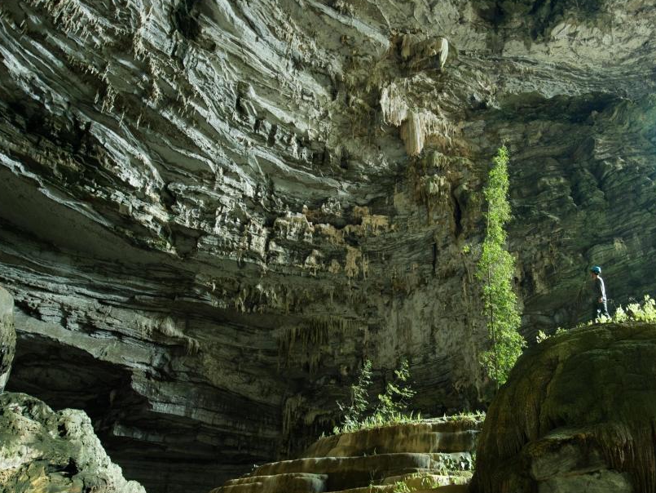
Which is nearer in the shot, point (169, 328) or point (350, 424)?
point (350, 424)

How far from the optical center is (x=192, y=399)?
64.0 ft

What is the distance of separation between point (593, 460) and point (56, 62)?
16.9 m

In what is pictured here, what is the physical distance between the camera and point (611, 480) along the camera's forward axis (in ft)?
15.7

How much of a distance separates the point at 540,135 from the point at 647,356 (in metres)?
20.6

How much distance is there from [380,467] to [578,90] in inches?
844

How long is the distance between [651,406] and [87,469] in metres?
11.1

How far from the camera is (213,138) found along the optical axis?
19676mm

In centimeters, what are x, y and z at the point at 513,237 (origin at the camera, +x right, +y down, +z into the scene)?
(701, -36, 2109)

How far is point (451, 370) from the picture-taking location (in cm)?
1937

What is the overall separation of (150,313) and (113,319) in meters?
1.19

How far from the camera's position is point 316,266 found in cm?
2102

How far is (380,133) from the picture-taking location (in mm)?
23317

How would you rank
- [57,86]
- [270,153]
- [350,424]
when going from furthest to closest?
[270,153] → [57,86] → [350,424]

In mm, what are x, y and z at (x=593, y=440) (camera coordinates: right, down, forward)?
(2444, 1782, 4986)

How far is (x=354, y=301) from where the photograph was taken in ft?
70.2

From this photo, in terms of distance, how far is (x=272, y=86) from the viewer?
69.7 ft

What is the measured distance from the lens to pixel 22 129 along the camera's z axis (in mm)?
16595

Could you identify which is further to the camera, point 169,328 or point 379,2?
point 379,2

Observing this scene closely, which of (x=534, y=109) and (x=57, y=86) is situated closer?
(x=57, y=86)

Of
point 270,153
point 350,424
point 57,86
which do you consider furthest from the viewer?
point 270,153

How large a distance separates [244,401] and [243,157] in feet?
28.0

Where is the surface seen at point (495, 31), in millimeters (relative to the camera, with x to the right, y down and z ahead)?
(7713, -9815, 26161)
